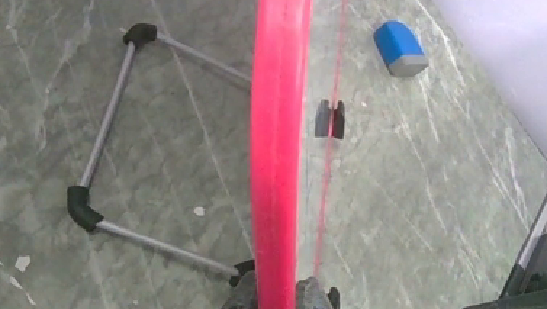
Find the distance between pixel (x=51, y=9) and pixel (x=171, y=71). I need it in cm. Just the number. 8.2
Give me the depth of pixel (x=95, y=87). I need it in cm. Just the number. 38.5
Using depth, how far is pixel (x=68, y=213) from pixel (x=157, y=84)? I need it in cm. Just the number. 11.7
